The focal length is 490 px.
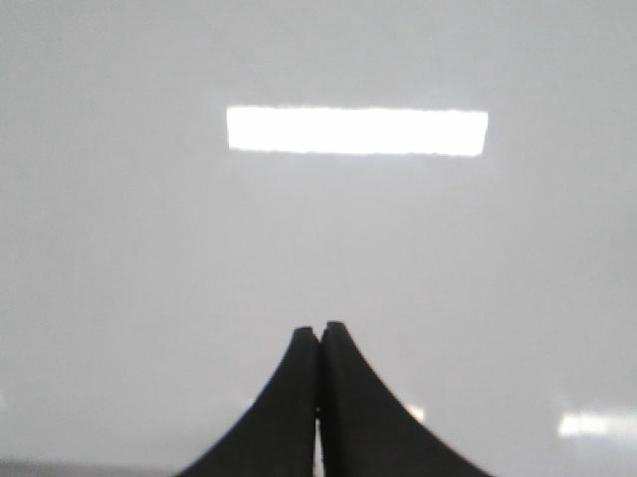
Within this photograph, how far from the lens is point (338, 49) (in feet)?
1.25

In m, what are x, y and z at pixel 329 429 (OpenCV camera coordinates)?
(0.001, 0.038, 0.093)

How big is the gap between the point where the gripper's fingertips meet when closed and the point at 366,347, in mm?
200

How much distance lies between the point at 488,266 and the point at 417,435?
27.5 cm

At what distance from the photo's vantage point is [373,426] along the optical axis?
73 millimetres

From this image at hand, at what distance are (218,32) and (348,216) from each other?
0.598ft

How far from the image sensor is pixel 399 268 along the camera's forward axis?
0.33 meters

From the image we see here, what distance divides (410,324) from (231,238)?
13.2cm

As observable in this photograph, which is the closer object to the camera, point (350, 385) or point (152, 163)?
point (350, 385)

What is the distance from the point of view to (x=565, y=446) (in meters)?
0.29

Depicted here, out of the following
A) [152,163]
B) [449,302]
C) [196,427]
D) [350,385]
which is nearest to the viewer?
[350,385]

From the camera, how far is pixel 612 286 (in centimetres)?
32.5

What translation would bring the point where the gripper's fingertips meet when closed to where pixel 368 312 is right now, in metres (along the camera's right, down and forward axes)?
(0.029, 0.023, 0.200)

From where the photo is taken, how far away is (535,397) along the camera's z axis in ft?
0.99

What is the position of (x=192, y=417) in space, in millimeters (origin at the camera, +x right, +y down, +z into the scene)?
(-78, 113, 293)

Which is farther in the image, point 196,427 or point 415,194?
point 415,194

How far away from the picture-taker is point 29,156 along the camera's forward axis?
1.142ft

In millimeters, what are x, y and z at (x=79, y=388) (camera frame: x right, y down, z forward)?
(-147, 97, 297)

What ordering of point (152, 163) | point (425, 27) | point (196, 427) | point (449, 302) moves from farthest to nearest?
1. point (425, 27)
2. point (152, 163)
3. point (449, 302)
4. point (196, 427)

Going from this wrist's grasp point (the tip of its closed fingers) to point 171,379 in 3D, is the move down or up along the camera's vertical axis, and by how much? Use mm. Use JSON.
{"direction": "down", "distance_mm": 61}

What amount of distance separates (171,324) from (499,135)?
0.870ft

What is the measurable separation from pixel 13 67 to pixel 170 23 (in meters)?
0.12

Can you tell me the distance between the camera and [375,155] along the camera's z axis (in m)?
0.35

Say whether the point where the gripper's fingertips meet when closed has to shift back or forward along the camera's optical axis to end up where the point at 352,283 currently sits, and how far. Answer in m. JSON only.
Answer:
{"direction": "forward", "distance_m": 0.206}

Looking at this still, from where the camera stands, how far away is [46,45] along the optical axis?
14.91 inches

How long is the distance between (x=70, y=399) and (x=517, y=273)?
29.2cm
